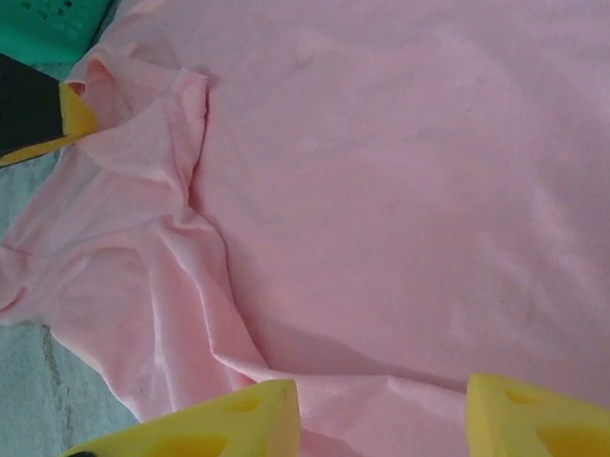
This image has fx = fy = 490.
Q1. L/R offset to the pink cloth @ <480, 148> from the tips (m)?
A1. right: 0.039 meters

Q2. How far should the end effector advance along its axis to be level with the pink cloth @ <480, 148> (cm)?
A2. 11.0 centimeters

